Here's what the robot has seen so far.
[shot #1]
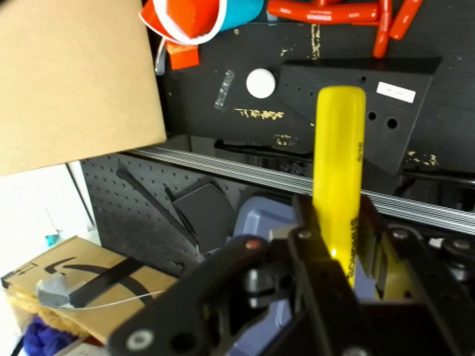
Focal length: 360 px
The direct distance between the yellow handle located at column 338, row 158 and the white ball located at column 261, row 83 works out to 37.7 cm.
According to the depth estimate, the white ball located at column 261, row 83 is 49.9 cm from the camera.
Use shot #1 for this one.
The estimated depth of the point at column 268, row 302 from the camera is 12.3 cm.
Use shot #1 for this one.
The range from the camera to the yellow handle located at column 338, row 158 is 14.2 cm.
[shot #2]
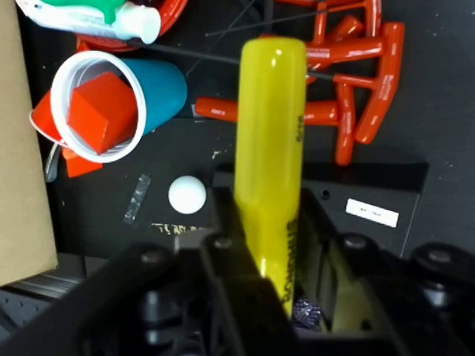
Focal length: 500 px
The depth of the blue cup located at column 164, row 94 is 46.8 cm.
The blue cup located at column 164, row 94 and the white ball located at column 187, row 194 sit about 11.2 cm from each other.
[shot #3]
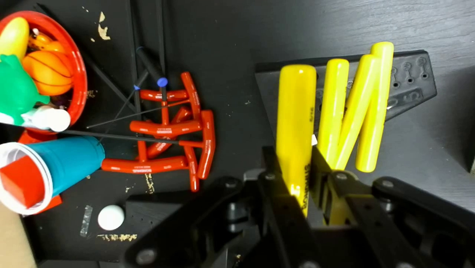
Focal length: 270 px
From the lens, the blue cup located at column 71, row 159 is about 38.9 cm away.
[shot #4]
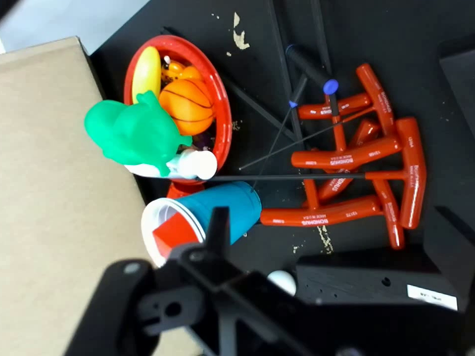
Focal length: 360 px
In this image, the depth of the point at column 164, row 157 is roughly 36.6 cm.
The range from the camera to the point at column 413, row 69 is 30.3 cm.
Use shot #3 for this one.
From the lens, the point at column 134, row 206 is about 44.3 cm away.
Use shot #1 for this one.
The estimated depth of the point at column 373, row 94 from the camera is 41.0 cm.
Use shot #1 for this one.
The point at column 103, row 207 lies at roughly 75.7 cm from the camera.
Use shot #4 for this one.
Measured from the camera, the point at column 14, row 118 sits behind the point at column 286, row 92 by 13.5 cm.
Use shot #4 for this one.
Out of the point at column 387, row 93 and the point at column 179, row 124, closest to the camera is the point at column 387, row 93.
